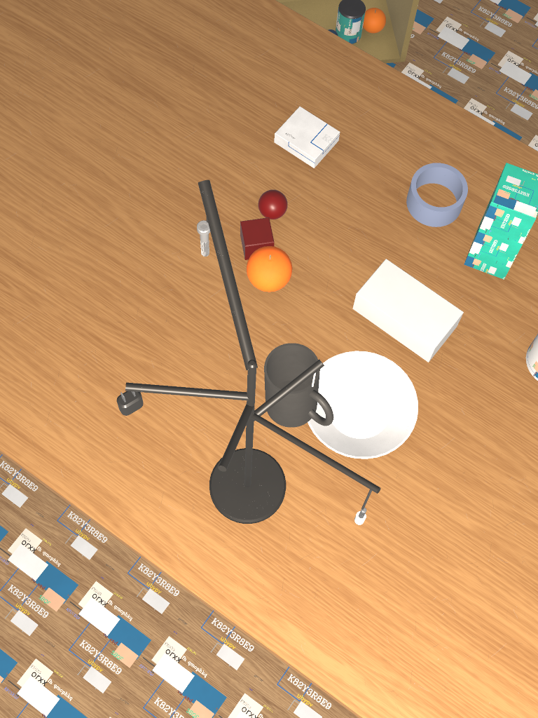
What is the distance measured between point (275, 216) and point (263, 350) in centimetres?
22.6

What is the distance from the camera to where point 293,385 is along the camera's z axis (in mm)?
1192

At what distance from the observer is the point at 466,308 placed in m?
1.60

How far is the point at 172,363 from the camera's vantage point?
1.55m

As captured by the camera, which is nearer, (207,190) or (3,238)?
(207,190)

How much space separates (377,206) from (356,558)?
586 millimetres

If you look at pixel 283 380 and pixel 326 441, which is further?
pixel 326 441

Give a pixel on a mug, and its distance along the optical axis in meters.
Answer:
(294,402), 1.271 meters

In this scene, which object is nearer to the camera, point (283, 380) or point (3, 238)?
point (283, 380)

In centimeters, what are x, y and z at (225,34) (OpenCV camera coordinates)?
(-7.7, -57.7, 179.7)

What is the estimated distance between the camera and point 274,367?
131.3cm

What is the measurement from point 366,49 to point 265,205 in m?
1.38

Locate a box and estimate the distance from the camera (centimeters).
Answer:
(505, 222), 148.4 centimeters

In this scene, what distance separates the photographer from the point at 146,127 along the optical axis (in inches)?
67.51

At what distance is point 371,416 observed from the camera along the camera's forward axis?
4.982ft

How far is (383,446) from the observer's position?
1.49 metres

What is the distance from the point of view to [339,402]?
1526 millimetres

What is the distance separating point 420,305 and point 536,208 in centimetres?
22.2

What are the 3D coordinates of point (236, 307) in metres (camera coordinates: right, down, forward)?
(-0.034, -0.054, 1.049)
